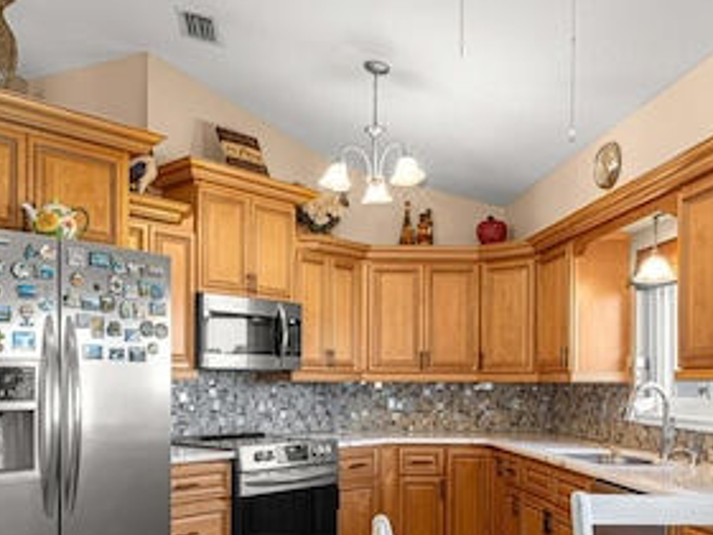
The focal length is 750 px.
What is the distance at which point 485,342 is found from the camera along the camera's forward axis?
511cm

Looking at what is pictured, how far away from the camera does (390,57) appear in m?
3.74

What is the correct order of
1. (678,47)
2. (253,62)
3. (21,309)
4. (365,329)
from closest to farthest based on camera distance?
1. (21,309)
2. (678,47)
3. (253,62)
4. (365,329)

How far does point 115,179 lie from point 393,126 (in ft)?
6.05

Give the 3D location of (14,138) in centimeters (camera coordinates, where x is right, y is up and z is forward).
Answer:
(-137, 50, 297)

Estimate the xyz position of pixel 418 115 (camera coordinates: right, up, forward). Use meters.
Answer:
(0.33, 0.82, 4.39)

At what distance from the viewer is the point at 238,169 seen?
437cm

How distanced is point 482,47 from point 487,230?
2.05m

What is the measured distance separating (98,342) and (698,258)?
246 centimetres

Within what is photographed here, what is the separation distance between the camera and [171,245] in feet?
13.1

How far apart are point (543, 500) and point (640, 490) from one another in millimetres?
945

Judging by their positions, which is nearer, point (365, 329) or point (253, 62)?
point (253, 62)

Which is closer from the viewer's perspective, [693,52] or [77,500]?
[77,500]

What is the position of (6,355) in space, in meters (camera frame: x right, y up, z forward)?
(-1.21, -0.30, 2.48)

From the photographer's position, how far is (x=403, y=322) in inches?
201

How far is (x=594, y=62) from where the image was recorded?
139 inches

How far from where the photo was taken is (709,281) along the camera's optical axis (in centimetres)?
320

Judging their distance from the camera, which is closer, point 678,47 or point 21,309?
point 21,309

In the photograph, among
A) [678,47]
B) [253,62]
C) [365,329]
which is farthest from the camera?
[365,329]

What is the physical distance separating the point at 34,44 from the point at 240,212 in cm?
148

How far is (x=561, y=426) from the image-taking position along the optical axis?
17.1ft

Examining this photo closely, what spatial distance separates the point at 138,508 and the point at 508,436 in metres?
2.89

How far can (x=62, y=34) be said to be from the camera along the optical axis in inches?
162
